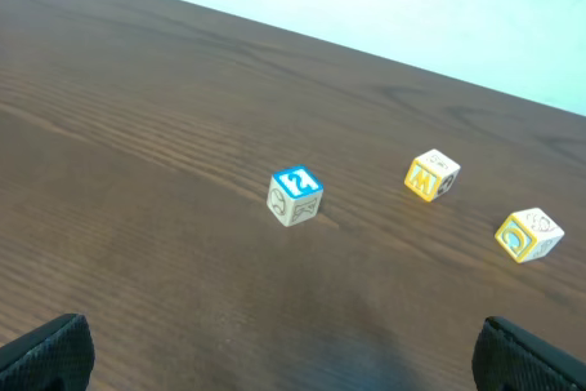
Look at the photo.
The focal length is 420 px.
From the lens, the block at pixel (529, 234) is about 0.314 m away.
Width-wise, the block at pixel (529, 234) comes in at 0.041 m.
